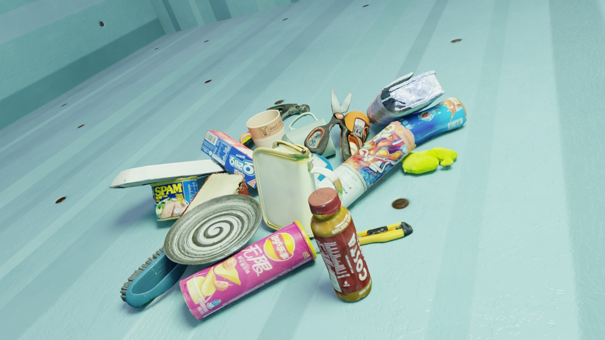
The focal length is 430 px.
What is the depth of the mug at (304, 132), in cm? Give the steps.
Edge pixels: (286, 131), (335, 153)
Actual size across the view ≈ 12.1 cm
Size in pixels = √((335 - 286)² + (153 - 131)²) = 54 px
Distance from the camera = focal length · actual size / size in pixels = 430 · 12.1 / 54 = 96.4 cm
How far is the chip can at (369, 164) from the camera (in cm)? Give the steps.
Edge pixels: (341, 198), (413, 134)
Actual size across the view ≈ 18.2 cm
Size in pixels = √((413 - 341)² + (198 - 134)²) = 96 px
Distance from the camera = focal length · actual size / size in pixels = 430 · 18.2 / 96 = 81.5 cm
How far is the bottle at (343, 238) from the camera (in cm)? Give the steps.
Edge pixels: (319, 188), (357, 300)
Actual size across the view ≈ 16.4 cm
Size in pixels = √((357 - 319)² + (300 - 188)²) = 118 px
Distance from the camera = focal length · actual size / size in pixels = 430 · 16.4 / 118 = 59.8 cm
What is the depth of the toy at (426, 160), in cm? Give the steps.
Edge pixels: (402, 165), (457, 154)
Actual size across the view ≈ 10.9 cm
Size in pixels = √((457 - 402)² + (165 - 154)²) = 56 px
Distance from the camera = focal length · actual size / size in pixels = 430 · 10.9 / 56 = 83.7 cm
